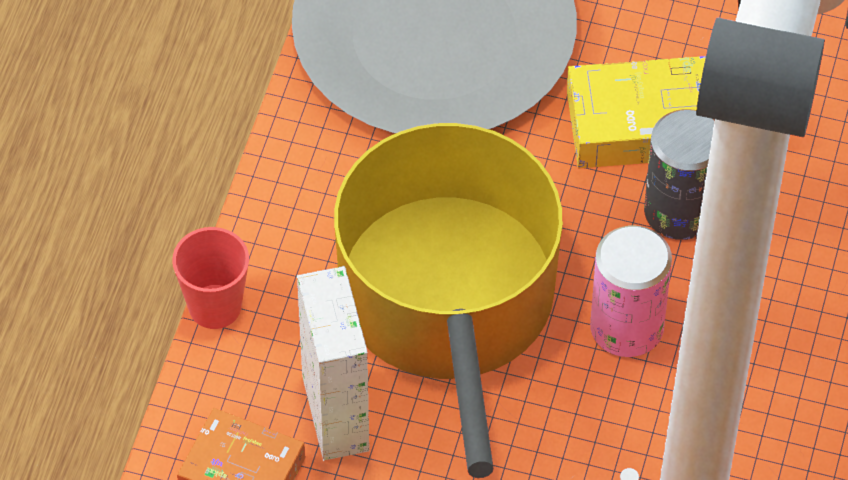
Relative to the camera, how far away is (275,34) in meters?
4.206

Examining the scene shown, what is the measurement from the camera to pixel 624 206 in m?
3.184

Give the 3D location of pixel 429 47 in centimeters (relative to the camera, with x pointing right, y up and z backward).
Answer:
(0.5, 18.2, -327.6)

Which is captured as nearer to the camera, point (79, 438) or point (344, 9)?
point (344, 9)

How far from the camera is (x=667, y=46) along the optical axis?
3.282m

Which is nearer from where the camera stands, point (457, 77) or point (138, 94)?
point (457, 77)

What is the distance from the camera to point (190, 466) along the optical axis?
9.847 ft

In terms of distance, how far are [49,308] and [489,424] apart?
41.64 inches

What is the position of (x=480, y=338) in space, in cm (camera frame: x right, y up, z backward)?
(4.9, -8.6, -303.1)

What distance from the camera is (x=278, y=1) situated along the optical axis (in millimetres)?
4233

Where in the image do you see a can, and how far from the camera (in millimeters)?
[677, 173], 3071 millimeters

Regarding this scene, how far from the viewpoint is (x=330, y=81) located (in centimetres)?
323.6

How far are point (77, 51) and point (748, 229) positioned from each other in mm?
1869

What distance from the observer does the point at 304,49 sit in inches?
128.03

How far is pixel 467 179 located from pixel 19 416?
941 mm

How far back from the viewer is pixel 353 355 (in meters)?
2.901

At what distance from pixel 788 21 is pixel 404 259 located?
82.5 cm

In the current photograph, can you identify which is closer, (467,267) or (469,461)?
(469,461)
